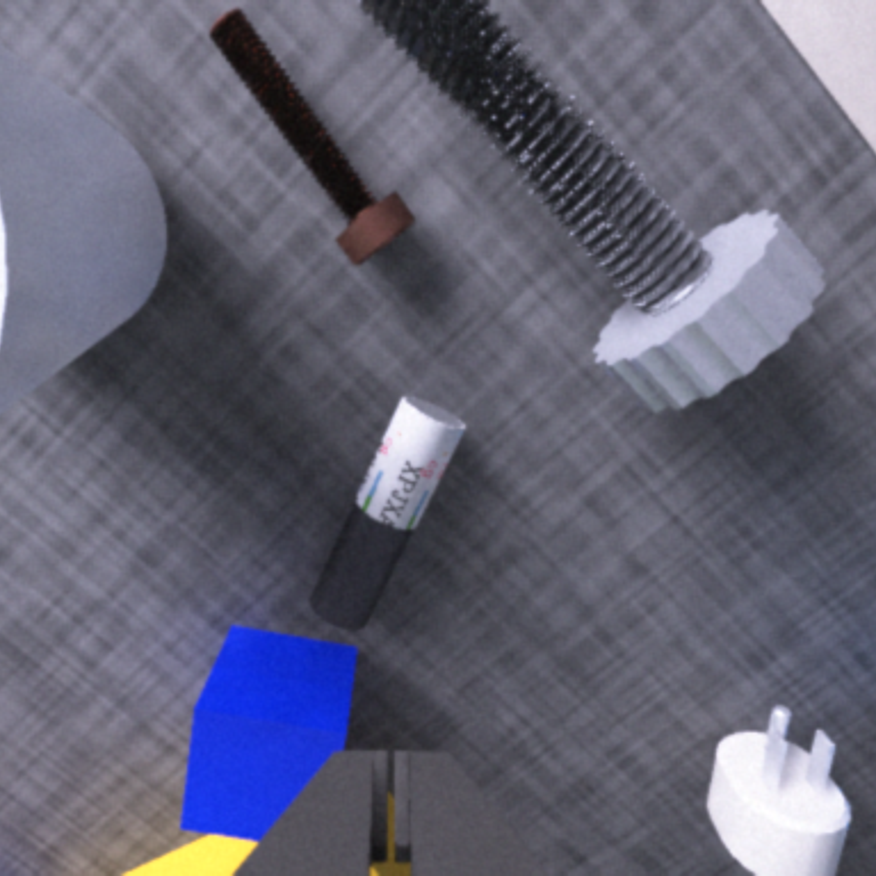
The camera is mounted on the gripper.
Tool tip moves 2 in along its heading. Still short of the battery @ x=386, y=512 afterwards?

yes

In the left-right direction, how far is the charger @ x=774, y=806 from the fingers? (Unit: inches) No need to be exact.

right by 4 in

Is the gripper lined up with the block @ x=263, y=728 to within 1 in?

no

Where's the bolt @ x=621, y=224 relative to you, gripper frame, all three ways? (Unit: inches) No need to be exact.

right by 2 in / up by 3 in / forward by 2 in

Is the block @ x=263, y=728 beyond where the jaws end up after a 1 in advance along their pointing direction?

yes

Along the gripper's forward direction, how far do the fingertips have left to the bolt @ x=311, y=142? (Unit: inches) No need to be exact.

around 3 in

